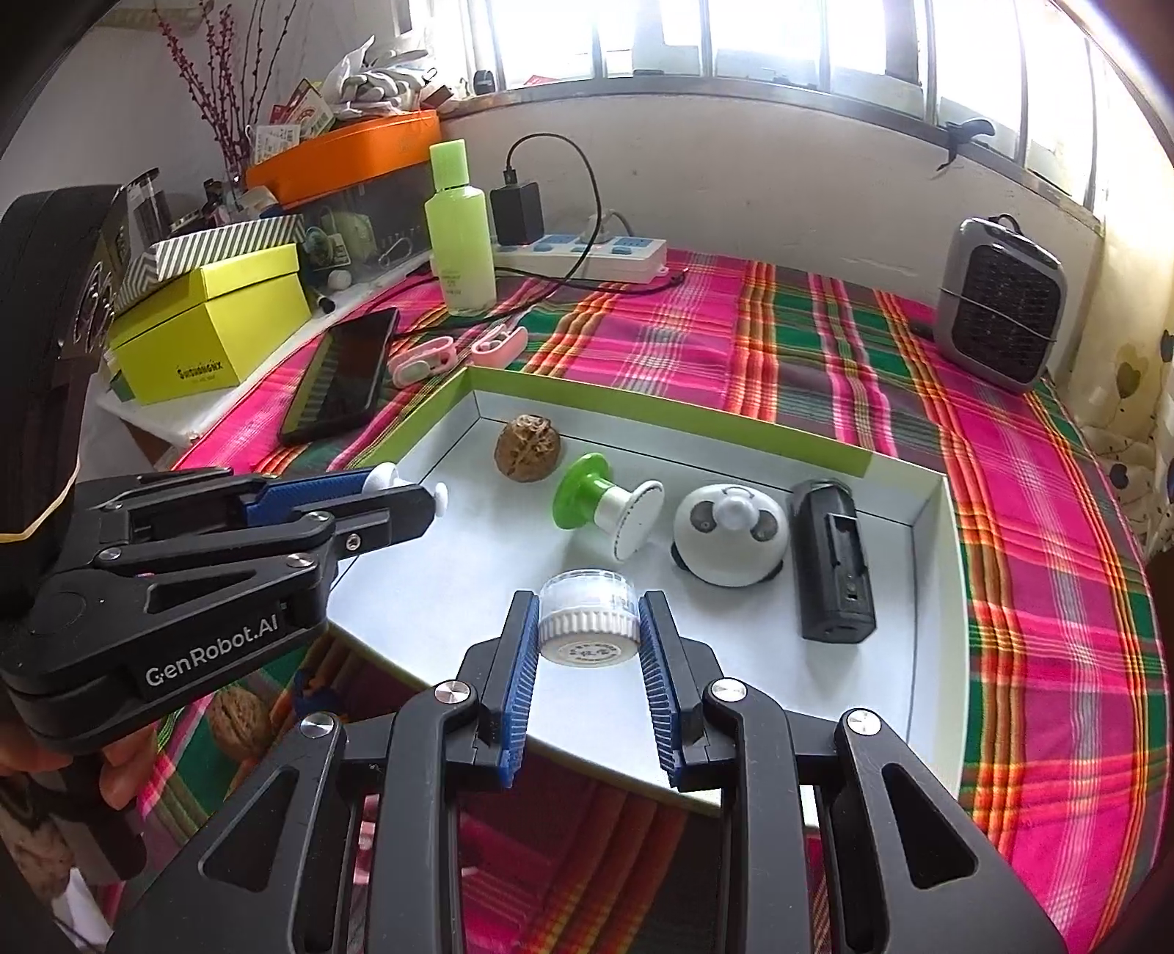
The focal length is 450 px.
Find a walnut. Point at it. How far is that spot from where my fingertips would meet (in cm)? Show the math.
Where the fingertips would meet: at (587, 616), depth ≈ 12.9 cm
Walnut: at (529, 446), depth ≈ 19.4 cm
Forward = object depth − fingertip depth = 19.4 − 12.9 = 6.5 cm
Right of the fingertips ≈ -2.5 cm
Down from the fingertips ≈ -5.6 cm
Straight-line distance = √(forward² + right² + down²) = √(6.5² + (-2.5)² + (-5.6)²) = 8.9 cm
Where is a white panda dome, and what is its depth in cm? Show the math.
Pixel: (731, 534)
Edge pixels: (730, 484), (730, 588)
Apparent size = 588 − 484 = 104 px
True size ≈ 3.9 cm
Depth = focal length × true size / apparent size = 450 × 3.9 / 104 = 16.9 cm
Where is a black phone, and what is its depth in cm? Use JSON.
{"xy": [342, 375], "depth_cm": 28.7}
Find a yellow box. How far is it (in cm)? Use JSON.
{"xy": [213, 323], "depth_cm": 29.0}
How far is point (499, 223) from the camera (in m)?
0.40
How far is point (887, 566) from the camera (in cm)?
15.9
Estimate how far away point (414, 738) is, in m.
0.06
